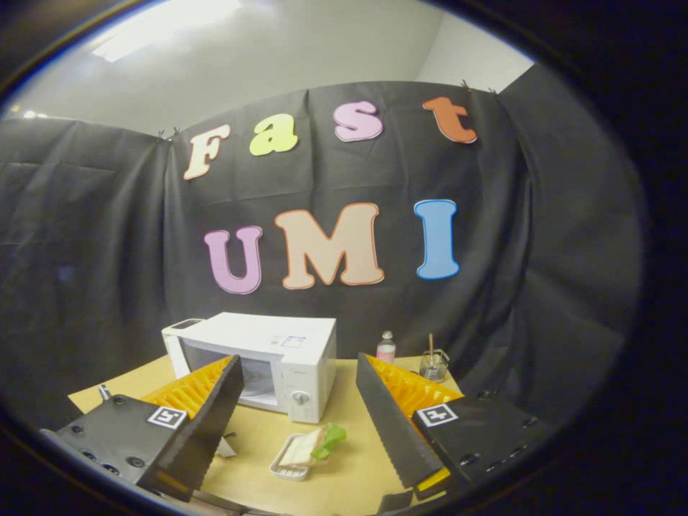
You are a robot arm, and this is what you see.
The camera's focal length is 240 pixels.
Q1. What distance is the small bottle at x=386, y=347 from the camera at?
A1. 0.644 metres

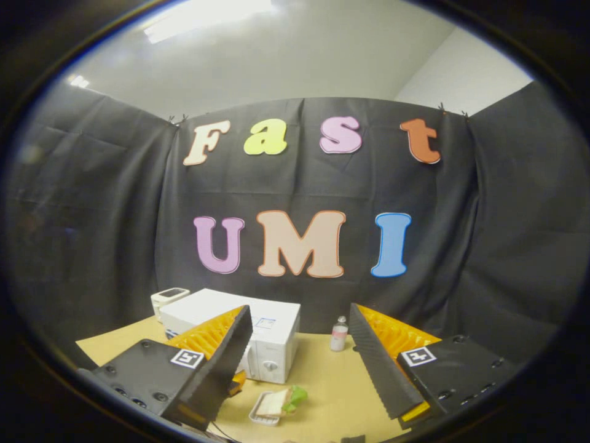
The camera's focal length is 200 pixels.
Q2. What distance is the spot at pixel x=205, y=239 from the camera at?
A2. 0.909 metres

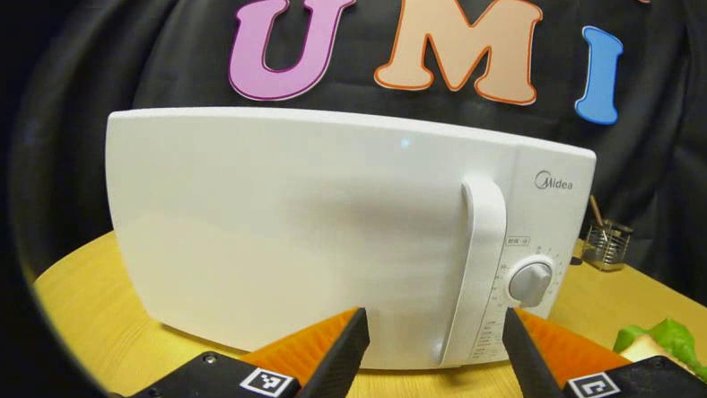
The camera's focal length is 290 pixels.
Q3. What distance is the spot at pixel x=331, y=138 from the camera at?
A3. 0.161 metres

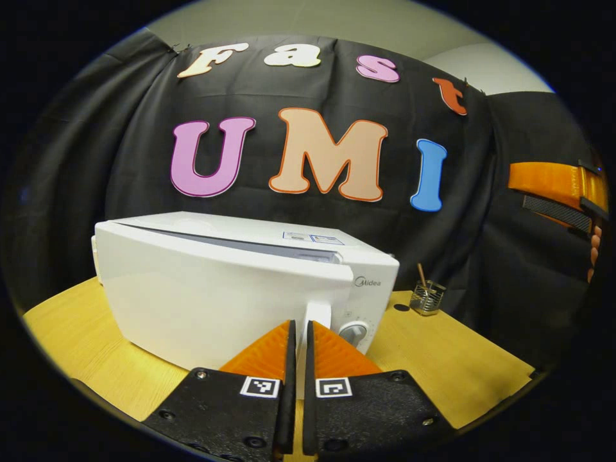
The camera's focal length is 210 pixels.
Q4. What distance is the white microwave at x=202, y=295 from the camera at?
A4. 0.160 metres

